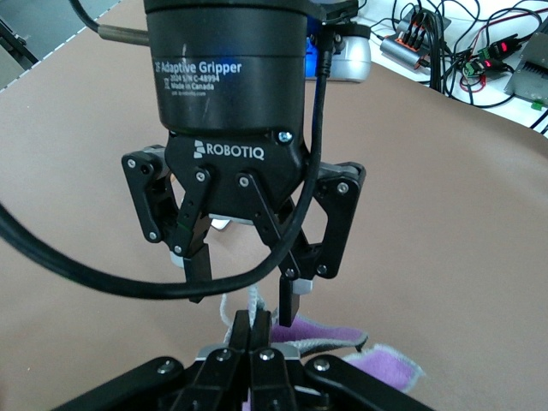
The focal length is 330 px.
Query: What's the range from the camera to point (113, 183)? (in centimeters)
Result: I'd say 69.8 cm.
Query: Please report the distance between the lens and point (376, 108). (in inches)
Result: About 26.6 in.
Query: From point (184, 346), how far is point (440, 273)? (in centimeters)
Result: The distance is about 42.6 cm.
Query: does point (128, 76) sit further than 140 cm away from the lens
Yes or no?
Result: no
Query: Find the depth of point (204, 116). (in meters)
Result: Maybe 0.147 m.
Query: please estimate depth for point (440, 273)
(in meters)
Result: Estimated at 0.521 m.
